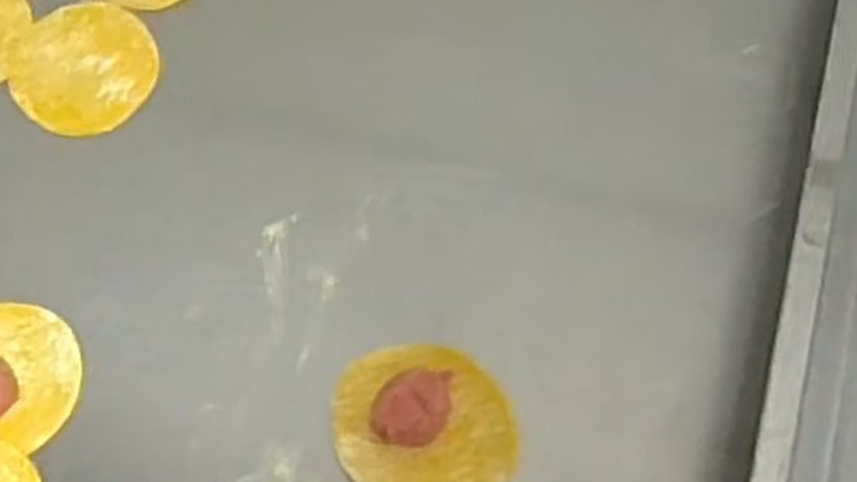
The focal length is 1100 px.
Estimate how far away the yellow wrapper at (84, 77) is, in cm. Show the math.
Opposite edges: (9, 68), (161, 68)
True size ~ 8.5 cm
Size in the image = 161 - 9 = 152 px
Depth = focal length * true size / size in the image = 1100 * 8.5 / 152 = 61.5 cm
